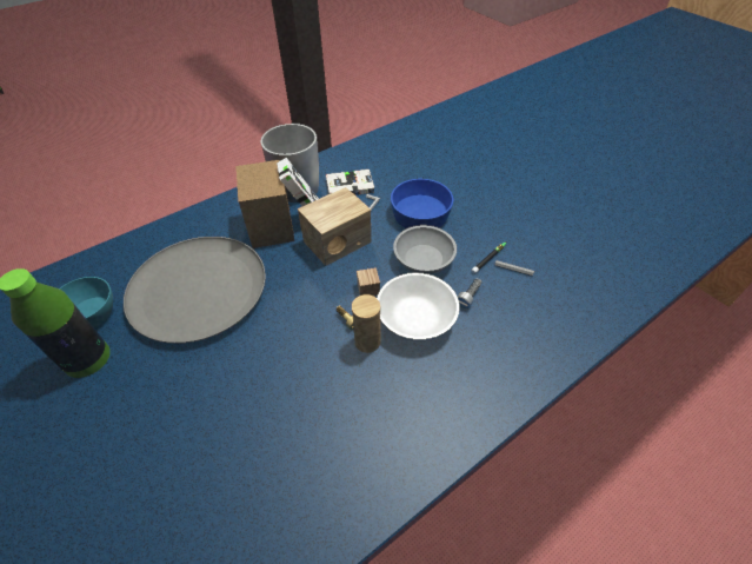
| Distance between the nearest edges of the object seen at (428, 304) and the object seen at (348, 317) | 1.1 inches |
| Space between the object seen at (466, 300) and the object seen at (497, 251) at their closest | 0.8 inches |
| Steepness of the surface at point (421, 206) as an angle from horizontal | 0° |
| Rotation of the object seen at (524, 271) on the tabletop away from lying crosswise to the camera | 22° |
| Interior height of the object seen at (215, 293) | 0.5 inches |
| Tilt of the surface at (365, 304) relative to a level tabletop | 0° |
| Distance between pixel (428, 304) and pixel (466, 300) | 2.1 inches |
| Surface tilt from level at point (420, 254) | 0° |
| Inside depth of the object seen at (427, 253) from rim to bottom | 1.0 inches |
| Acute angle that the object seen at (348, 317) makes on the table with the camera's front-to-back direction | 40° |
